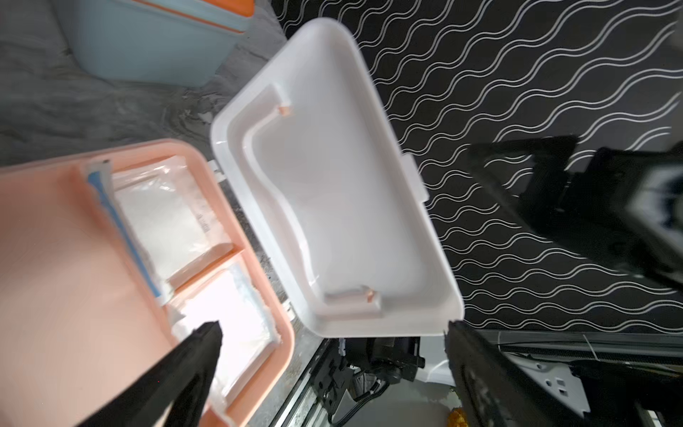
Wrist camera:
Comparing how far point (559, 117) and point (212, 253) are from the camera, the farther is point (559, 117).
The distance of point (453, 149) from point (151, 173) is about 51 cm.
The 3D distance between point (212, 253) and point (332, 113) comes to 16 cm.
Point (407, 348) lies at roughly 37 cm from the camera.
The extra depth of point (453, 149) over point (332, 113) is 33 cm.
